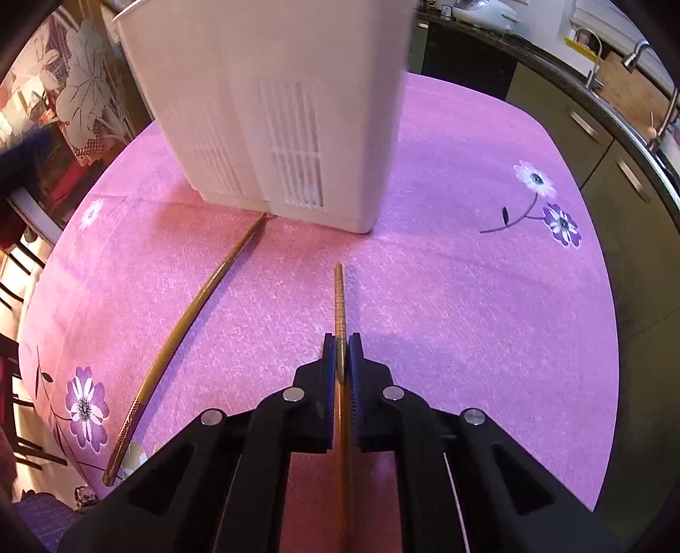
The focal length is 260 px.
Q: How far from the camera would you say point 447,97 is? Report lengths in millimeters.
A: 267
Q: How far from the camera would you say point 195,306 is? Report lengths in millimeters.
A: 137
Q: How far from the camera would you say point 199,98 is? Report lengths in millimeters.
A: 92
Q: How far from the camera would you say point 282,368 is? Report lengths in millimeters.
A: 126
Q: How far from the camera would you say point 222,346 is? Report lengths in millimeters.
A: 130
